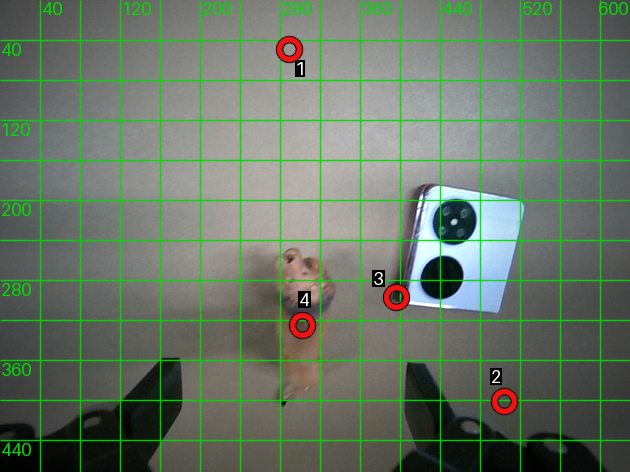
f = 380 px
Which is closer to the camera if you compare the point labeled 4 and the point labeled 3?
The point labeled 4.
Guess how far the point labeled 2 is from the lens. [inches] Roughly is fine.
12 inches.
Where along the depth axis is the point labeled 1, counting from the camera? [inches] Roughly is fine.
9 inches.
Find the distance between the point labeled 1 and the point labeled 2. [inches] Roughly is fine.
12 inches.
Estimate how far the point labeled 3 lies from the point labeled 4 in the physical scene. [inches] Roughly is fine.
4 inches.
